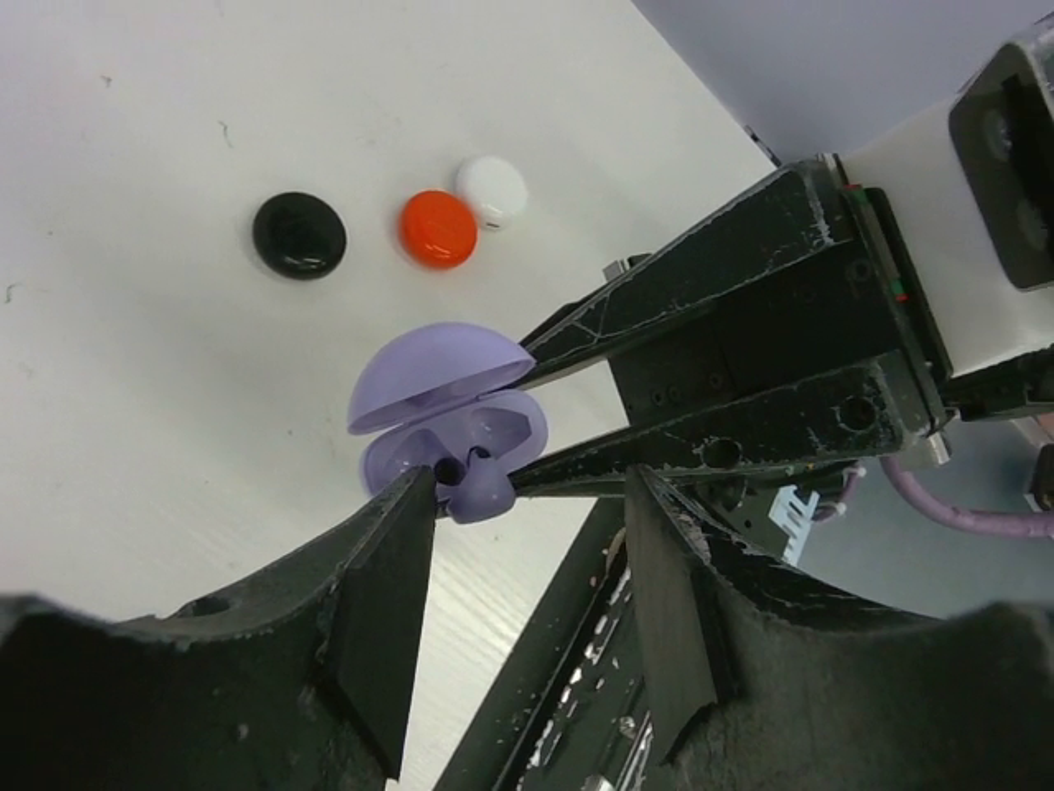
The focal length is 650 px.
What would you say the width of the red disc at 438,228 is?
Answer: Somewhere near 4.8 centimeters.
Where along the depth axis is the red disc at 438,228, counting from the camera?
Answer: Depth: 38.3 centimeters.
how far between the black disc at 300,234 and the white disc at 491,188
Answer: Just about 12.6 centimeters.
